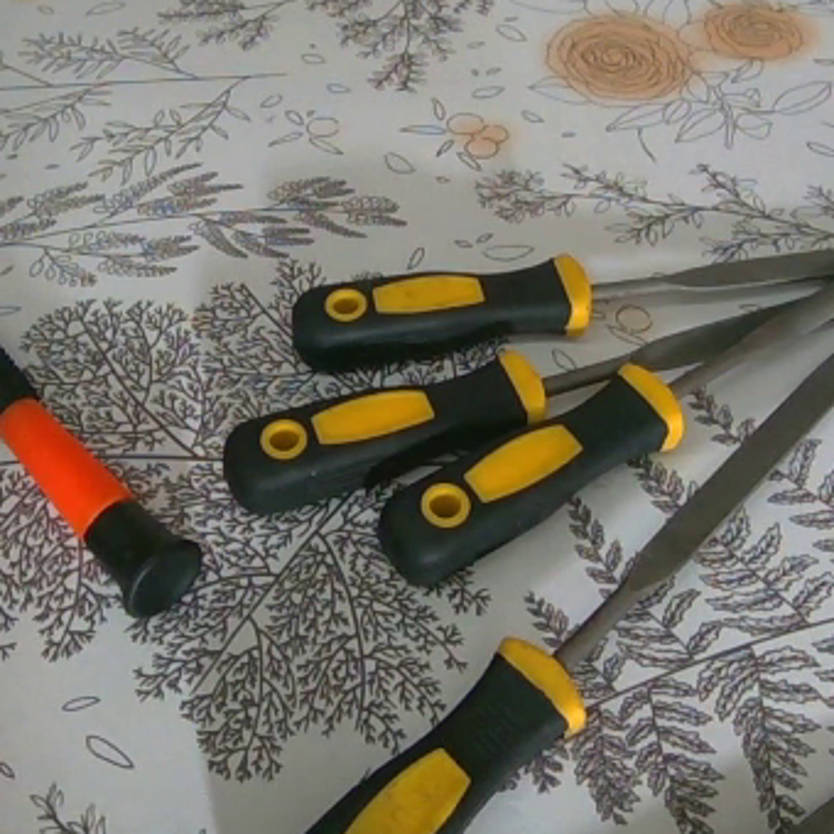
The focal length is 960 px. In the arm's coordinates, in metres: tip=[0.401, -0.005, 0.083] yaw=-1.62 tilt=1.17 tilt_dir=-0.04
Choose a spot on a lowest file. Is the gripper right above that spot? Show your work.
Lowest file: pixel (410, 800)
Where the gripper would land: (379, 810)
Gap right in the image ≈ 0.005 m
Gap up in the image ≈ 0.001 m
Image right, in the arm's axes = (cos(yaw), sin(yaw)) = (cos(-1.62), sin(-1.62)) = (-0.049, -0.999)
Image up, in the arm's axes = (-sin(yaw), cos(yaw)) = (0.999, -0.049)
Move = gap right × image right + gap up × image up = 0.005 × (-0.049, -0.999) + 0.001 × (0.999, -0.049) = (0.001, -0.005) m
New position = tip + move = (0.401, -0.005) + (0.001, -0.005) = (0.402, -0.010) m
Length of the move = √(0.001² + (-0.005)²) = 0.005 m
Lined up (within 0.02 m)? 0.005 < 0.02, so yes
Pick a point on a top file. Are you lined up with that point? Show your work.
Top file: pixel (447, 310)
Where the gripper would land: (379, 810)
Gap right in the image ≈ 0.017 m
Gap up in the image ≈ 0.091 m
Image right, in the arm's axes = (cos(yaw), sin(yaw)) = (cos(-1.62), sin(-1.62)) = (-0.049, -0.999)
Image up, in the arm's axes = (-sin(yaw), cos(yaw)) = (0.999, -0.049)
Move = gap right × image right + gap up × image up = 0.017 × (-0.049, -0.999) + 0.091 × (0.999, -0.049) = (0.090, -0.021) m
New position = tip + move = (0.401, -0.005) + (0.090, -0.021) = (0.491, -0.026) m
Length of the move = √(0.090² + (-0.021)²) = 0.092 m
Lined up (within 0.02 m)? 0.092 ≥ 0.02, so no
